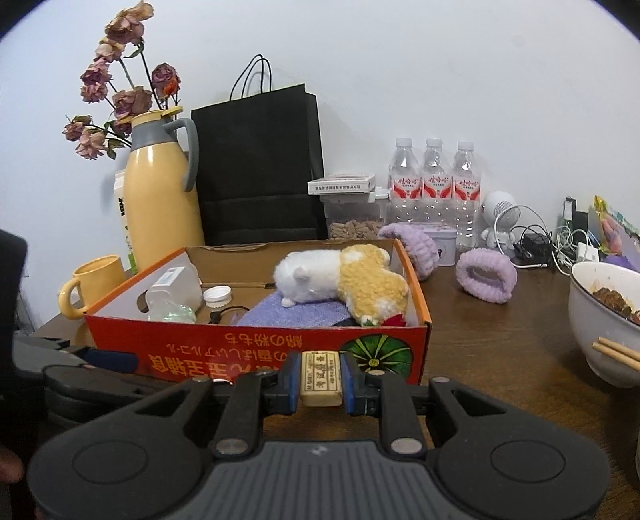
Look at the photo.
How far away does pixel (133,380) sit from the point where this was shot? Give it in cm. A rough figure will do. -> Estimated at 13cm.
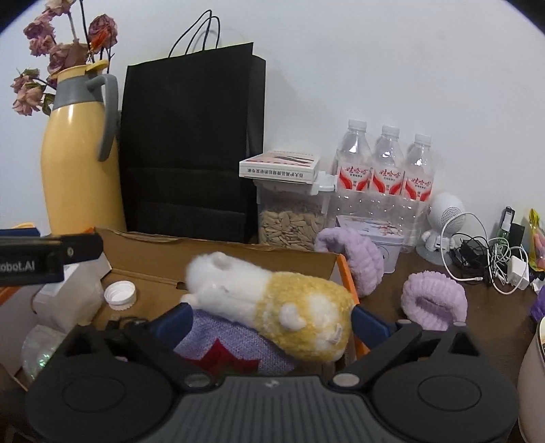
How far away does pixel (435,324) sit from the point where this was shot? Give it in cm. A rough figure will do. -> Estimated at 25cm.
